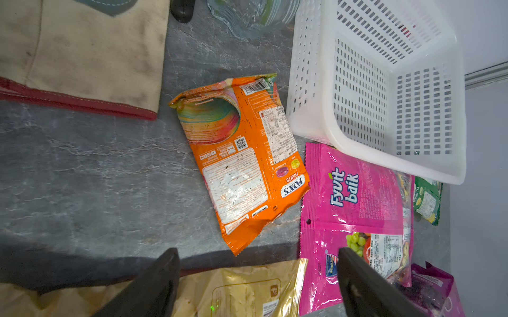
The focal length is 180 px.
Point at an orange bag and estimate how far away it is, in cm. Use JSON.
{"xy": [231, 116], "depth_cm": 18.6}
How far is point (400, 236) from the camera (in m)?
0.285
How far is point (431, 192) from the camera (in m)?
0.414
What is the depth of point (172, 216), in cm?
18.0
